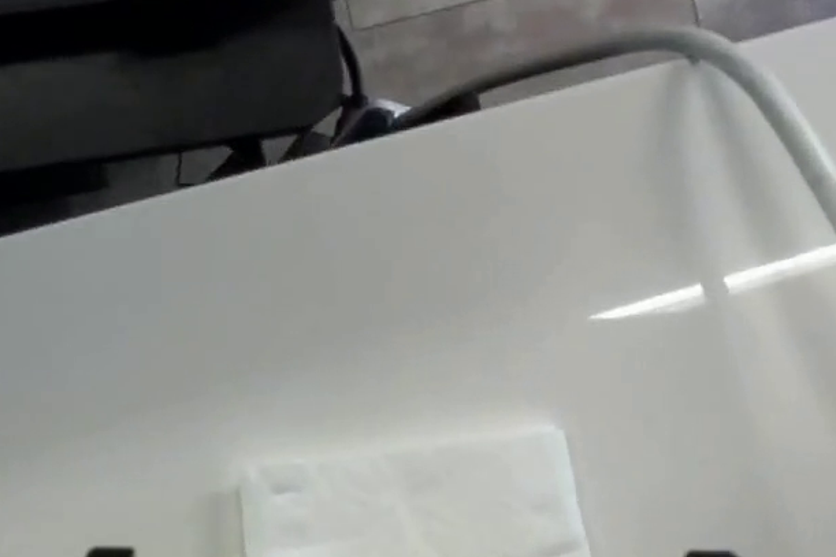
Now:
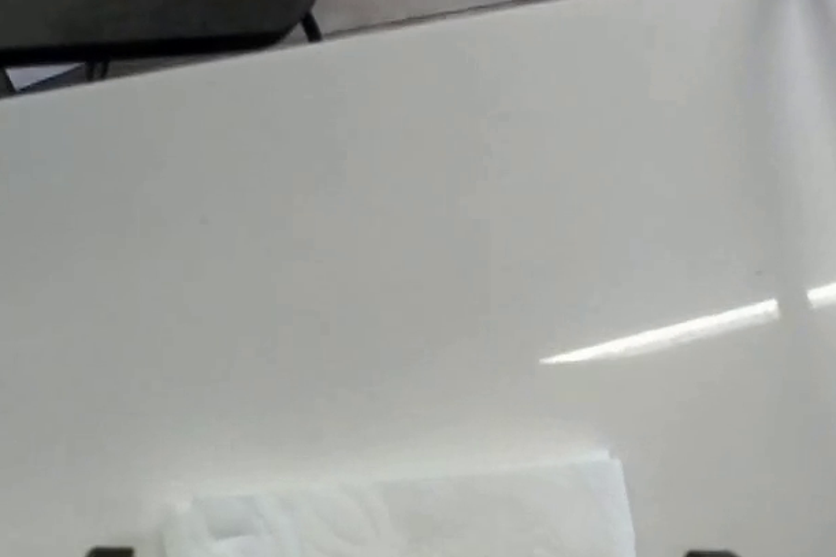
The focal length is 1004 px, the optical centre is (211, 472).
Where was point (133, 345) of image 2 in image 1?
[215, 365]
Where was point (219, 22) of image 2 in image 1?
[268, 126]
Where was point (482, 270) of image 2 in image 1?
[459, 301]
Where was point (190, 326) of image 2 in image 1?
[254, 351]
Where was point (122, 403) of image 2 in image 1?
[209, 405]
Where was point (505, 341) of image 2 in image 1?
[477, 350]
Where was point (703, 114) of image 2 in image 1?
[623, 177]
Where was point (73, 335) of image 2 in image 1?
[175, 361]
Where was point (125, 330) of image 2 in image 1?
[209, 356]
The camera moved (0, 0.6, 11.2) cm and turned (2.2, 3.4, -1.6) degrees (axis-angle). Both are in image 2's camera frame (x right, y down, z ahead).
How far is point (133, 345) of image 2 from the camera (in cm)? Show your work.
In image 1: (215, 365)
Lens distortion: small
With the camera's turn undone = (215, 365) rotated by (-2.2, -3.4, 1.6) degrees = (158, 403)
Parallax in y = 403 - 345 = 58 px
Pixels from centre = 403 - 472 = -69 px
Depth = (focal length * move down - pixels from centre * move ahead) / parallax = (1004 * 0.6 - (-69) * 11.2) / 58 = (602.4 - (-772.8)) / 58 = 1375.2 / 58 = 23.7 cm
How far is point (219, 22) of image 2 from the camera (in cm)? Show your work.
In image 1: (268, 126)
Lens distortion: small
With the camera's turn undone = (268, 126) rotated by (-2.2, -3.4, 1.6) degrees = (217, 170)
Parallax in y = 170 - 22 = 148 px
Pixels from centre = 170 - 472 = -302 px
Depth = (focal length * move down - pixels from centre * move ahead) / parallax = (1004 * 0.6 - (-302) * 11.2) / 148 = (602.4 - (-3382.4)) / 148 = 3984.8 / 148 = 26.9 cm
